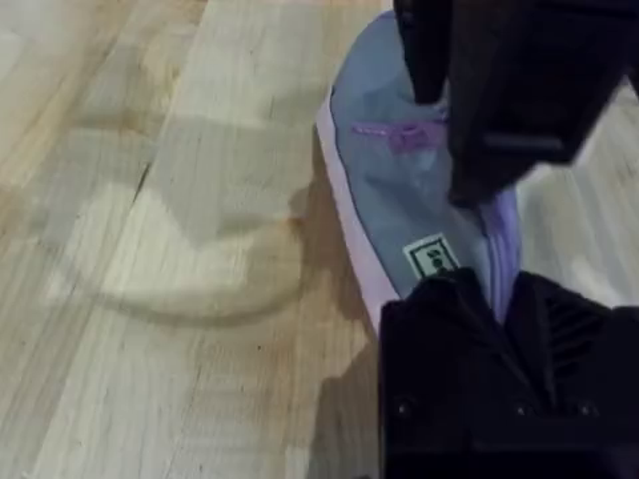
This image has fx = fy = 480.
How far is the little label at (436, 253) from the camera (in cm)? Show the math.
Physical size ~ 1.9 cm
Opposite edges: (411, 264), (450, 248)
Size in the image = sqrt((450 - 411)**2 + (264 - 248)**2) = 42 px
Depth = focal length * physical size / size in the image = 480 * 1.9 / 42 = 21.7 cm
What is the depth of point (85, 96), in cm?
28.8
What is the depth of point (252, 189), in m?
0.278
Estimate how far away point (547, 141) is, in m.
0.123
